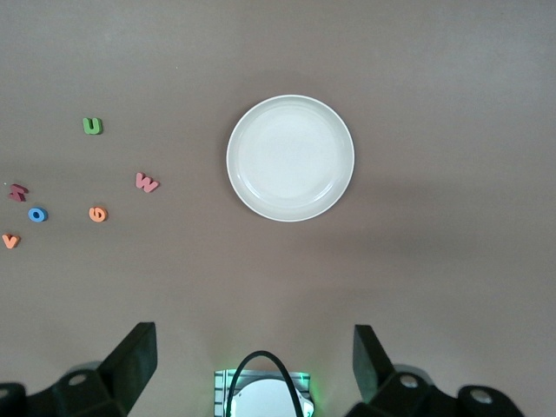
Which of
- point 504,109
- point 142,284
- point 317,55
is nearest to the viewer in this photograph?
point 317,55

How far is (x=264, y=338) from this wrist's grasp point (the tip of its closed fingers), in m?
0.531

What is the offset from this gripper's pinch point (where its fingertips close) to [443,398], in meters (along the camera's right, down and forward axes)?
(0.062, -0.001, -0.060)

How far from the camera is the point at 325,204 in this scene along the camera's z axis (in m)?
0.554

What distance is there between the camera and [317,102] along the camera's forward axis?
49.3 cm

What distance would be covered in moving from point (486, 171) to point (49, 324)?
83.6 centimetres

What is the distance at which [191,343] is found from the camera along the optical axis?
2.159 ft

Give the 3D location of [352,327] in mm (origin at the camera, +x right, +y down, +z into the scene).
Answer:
(141, 229, 655)

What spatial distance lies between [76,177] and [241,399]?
1.678ft

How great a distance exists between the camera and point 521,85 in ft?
1.697

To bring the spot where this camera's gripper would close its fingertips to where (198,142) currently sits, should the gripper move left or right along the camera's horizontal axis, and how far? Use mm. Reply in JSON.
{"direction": "left", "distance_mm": 118}

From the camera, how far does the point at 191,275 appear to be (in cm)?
60.9

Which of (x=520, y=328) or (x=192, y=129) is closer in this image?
(x=192, y=129)

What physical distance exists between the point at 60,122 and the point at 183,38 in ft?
0.760

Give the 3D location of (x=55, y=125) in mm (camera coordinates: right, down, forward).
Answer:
(-349, -131, 516)

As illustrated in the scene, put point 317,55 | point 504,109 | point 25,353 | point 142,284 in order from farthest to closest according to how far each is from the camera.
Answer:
1. point 25,353
2. point 142,284
3. point 504,109
4. point 317,55

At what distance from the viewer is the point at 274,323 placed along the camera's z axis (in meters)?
0.647

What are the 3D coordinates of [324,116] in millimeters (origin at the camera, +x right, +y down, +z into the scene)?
(67, -141, 511)

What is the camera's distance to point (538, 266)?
24.47 inches

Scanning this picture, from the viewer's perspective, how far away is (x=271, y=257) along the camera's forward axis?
0.601 m

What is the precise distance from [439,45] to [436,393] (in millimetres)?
528

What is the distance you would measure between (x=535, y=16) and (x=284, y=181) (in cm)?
43.8

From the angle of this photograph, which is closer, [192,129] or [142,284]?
[192,129]

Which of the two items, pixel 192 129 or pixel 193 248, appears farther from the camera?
pixel 193 248

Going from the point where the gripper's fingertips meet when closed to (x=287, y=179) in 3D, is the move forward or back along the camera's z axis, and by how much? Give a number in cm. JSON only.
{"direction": "forward", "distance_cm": 38.8}

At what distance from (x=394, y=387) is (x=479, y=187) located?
0.565m

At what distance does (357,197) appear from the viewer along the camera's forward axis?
1.864 ft
